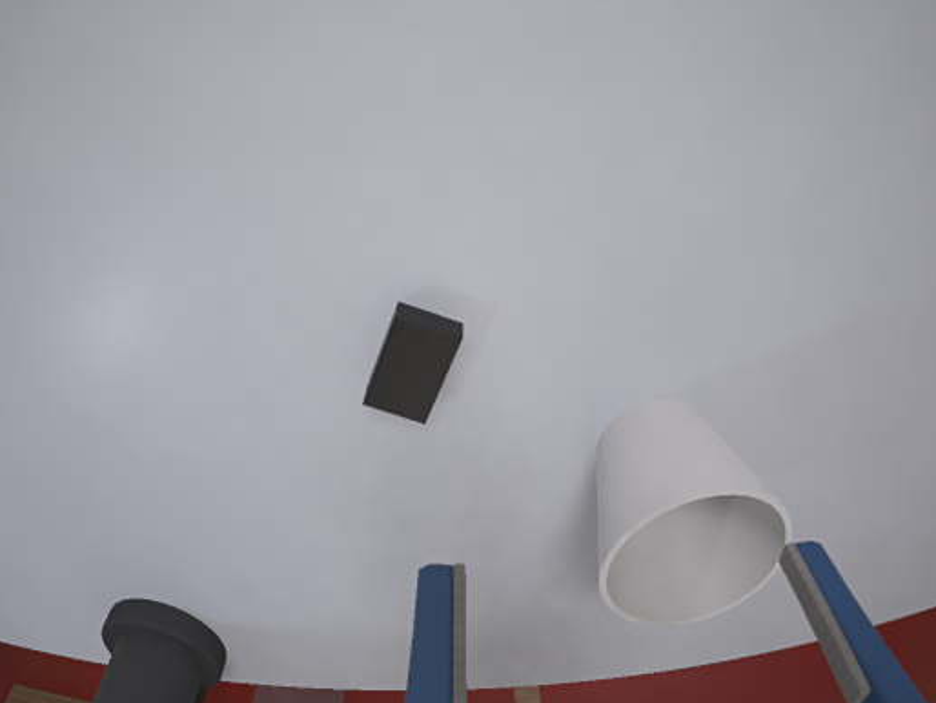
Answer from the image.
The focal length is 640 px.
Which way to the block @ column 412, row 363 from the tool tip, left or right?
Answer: Left, I think.
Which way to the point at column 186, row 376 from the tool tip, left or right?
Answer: Left, I think.
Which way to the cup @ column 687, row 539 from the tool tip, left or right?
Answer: Right, I think.
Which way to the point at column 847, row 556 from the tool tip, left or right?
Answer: Right, I think.
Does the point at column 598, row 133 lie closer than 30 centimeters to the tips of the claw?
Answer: yes
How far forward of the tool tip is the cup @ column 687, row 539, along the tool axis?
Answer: Around 12.7 centimeters to go.
